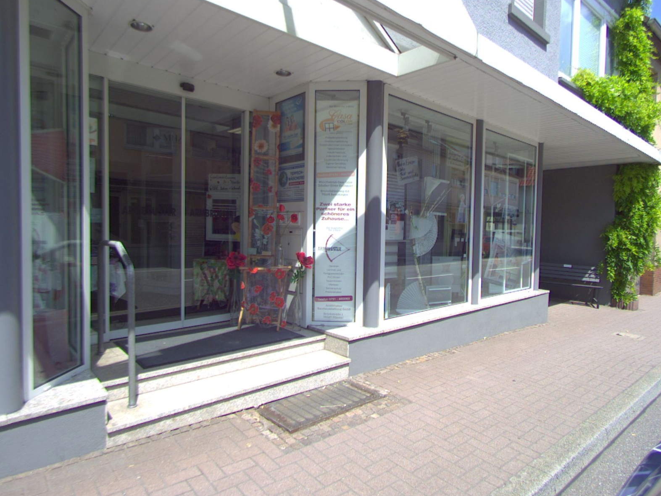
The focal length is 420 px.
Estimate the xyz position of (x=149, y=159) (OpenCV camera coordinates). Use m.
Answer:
(-2.79, -1.31, 6.41)

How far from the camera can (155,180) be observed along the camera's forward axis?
20.2 feet

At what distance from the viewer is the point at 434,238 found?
6111 millimetres

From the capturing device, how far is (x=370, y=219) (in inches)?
167

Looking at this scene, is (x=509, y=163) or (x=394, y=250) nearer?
(x=394, y=250)

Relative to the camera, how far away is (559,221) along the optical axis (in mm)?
9792

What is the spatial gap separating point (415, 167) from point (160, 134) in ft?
12.8

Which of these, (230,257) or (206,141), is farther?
(206,141)

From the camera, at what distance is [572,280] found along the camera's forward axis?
31.7 feet

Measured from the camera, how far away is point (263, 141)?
4600mm

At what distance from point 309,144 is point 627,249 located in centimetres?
803

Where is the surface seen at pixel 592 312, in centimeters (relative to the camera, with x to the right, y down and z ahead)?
(500, 119, 799)

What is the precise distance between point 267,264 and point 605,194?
27.0 ft

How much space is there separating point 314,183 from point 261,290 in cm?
129

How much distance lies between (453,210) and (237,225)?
3172 millimetres

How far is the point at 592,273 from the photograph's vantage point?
9201 millimetres

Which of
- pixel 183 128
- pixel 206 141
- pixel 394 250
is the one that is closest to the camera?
pixel 183 128

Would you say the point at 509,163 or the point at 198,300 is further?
the point at 509,163

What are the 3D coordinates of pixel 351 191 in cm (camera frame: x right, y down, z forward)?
(21, -56, 431)

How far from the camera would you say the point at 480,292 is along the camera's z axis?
6.82 metres

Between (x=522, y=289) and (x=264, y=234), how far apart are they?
174 inches

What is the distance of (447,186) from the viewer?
633 centimetres

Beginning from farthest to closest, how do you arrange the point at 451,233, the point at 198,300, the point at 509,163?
the point at 509,163 > the point at 451,233 > the point at 198,300
